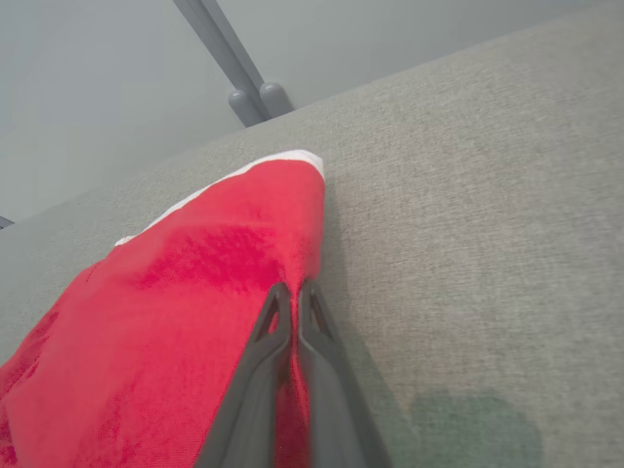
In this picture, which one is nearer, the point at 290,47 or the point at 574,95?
the point at 574,95

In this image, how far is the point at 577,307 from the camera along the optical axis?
11.5 centimetres

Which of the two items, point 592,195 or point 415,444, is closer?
point 415,444

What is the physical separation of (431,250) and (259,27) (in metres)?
0.45

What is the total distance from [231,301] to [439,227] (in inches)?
4.09

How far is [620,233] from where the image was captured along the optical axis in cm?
12.3

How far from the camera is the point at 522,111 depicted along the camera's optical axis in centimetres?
17.1

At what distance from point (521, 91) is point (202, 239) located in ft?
0.60

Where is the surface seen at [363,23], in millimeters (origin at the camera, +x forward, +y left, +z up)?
(446, -66, 277)

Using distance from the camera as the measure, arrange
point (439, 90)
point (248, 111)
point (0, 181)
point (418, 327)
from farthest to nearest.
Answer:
point (0, 181)
point (248, 111)
point (439, 90)
point (418, 327)

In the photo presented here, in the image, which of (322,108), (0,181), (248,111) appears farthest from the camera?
(0,181)

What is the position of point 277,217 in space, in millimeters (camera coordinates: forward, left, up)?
(147, 16, 7)

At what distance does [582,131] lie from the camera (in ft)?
0.50

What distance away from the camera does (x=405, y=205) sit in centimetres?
16.5

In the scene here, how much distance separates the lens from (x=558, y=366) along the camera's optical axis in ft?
0.35

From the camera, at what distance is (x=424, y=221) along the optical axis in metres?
0.16

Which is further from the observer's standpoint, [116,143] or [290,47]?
[116,143]

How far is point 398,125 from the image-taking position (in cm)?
20.1

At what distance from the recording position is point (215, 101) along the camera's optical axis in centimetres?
58.4

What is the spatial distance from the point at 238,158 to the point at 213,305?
0.14 meters

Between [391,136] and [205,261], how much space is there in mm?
129

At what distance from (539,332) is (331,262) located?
0.287 ft

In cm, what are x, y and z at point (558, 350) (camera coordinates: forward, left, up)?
(11.0, -8.4, -4.0)
